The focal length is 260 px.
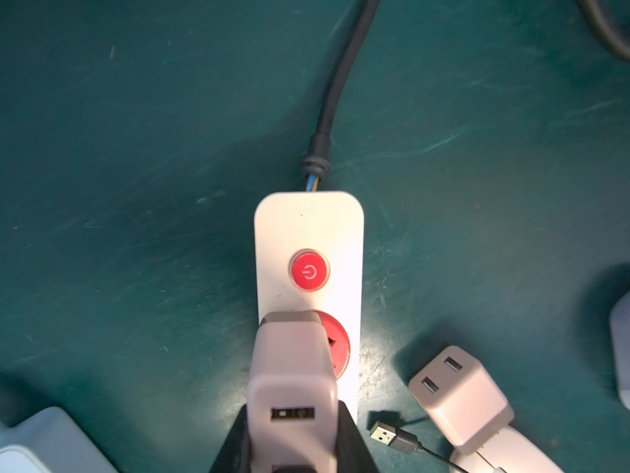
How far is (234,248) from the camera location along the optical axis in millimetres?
133

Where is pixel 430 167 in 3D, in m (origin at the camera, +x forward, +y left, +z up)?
(0.153, -0.062, 0.034)

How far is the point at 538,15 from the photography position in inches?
6.09

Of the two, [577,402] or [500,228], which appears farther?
[577,402]

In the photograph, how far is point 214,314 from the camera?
0.441 ft

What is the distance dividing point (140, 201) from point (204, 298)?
0.054 metres

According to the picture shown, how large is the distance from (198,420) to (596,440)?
0.306 m

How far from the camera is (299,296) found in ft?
0.355

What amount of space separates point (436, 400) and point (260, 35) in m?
0.199

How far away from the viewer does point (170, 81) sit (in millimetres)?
118

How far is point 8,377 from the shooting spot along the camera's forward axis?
0.377 ft

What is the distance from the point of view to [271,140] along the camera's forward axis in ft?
0.430

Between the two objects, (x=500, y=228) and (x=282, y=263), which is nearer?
(x=282, y=263)

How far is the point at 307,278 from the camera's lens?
0.105 metres

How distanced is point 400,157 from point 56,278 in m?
0.182

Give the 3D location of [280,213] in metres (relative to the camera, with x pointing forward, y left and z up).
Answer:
(0.103, 0.014, 0.008)

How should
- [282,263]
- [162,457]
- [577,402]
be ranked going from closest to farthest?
[282,263] < [162,457] < [577,402]

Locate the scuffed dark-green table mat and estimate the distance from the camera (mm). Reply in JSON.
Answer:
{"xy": [82, 164], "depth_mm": 113}

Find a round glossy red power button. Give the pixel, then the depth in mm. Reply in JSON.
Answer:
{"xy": [310, 269], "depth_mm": 105}

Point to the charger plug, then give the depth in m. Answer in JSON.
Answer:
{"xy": [292, 368], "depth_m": 0.071}
